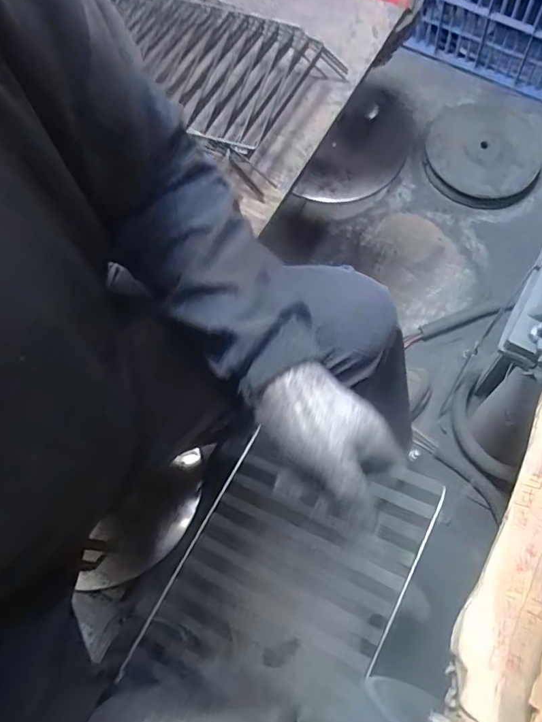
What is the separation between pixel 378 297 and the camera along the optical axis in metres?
0.53

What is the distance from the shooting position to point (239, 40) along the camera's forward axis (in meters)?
0.64

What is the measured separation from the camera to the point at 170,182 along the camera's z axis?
392 millimetres

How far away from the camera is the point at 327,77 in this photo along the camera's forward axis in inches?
25.44

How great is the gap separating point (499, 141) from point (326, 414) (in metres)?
1.13

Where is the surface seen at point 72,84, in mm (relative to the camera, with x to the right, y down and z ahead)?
(-98, -146, 300)

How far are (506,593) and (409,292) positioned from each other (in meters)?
0.95

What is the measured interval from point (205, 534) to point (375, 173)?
1.03 meters

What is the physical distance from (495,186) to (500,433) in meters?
0.65

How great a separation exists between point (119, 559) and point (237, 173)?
28.00 inches

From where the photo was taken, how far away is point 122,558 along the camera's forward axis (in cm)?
92.4

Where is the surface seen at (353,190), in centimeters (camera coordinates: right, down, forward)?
(22.4, -41.0, 120.5)

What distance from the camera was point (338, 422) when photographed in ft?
1.22

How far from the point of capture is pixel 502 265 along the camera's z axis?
3.495 ft

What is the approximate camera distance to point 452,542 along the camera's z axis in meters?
0.84

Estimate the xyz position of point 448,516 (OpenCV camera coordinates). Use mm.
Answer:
(352, 303, 862)

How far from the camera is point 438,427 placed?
37.00 inches
